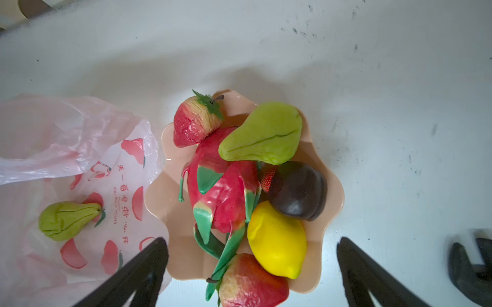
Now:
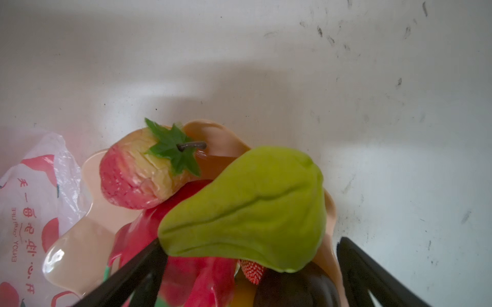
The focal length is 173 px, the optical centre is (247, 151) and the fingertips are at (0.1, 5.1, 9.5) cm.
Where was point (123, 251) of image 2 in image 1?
[189, 166]
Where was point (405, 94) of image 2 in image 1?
[362, 54]
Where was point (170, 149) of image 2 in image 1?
[206, 102]
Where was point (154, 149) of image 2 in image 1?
[199, 100]
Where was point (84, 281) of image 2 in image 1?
[163, 213]
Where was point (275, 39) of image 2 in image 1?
[266, 43]
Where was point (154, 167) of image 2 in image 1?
[199, 109]
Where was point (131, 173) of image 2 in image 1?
[189, 113]
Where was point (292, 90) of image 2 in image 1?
[283, 70]
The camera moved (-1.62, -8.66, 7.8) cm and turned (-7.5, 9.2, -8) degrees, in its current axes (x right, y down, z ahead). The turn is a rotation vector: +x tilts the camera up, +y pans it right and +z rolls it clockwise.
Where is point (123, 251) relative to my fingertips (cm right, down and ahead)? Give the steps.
In image 1: (189, 166)
Lens distortion: small
With the camera's turn undone = (189, 166) rotated by (7.5, -9.2, 8) degrees = (156, 133)
Shift in y = 133 − 251 = -118 px
Pixels from centre = 133 − 151 = -18 px
Depth = (focal length × move down − pixels from centre × move ahead) ÷ shift = (173 × (-8.66) − (-18) × 7.8) ÷ (-118) = (-1498.18 − (-140.4)) ÷ (-118) = -1357.78 ÷ (-118) = 11.5 cm
Right of the camera ≈ -8.3 cm
Down from the camera ≈ 6.2 cm
From the fingertips = (right, down, depth) − fingertips = (-8.3, 6.2, 11.5) − (0.1, 5.1, 9.5) = (-8.4, 1.1, 2.0) cm
Is that point where the fingertips would close? no
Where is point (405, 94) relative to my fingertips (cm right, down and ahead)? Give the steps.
In image 1: (362, 54)
Lens distortion: small
With the camera's turn undone = (362, 54) rotated by (7.5, -9.2, 8) degrees = (346, 49)
Shift in x = 346 − 405 = -59 px
Pixels from centre = 346 − 247 = 99 px
Depth = (focal length × move right − pixels from centre × move ahead) ÷ shift = (173 × (-1.62) − 99 × 7.8) ÷ (-59) = (-280.26 − 772.2) ÷ (-59) = -1052.46 ÷ (-59) = 17.8 cm
Right of the camera ≈ 16.3 cm
Down from the camera ≈ -5.6 cm
From the fingertips = (right, down, depth) − fingertips = (16.3, -5.6, 17.8) − (0.1, 5.1, 9.5) = (16.2, -10.7, 8.3) cm
Is that point where the fingertips would close? no
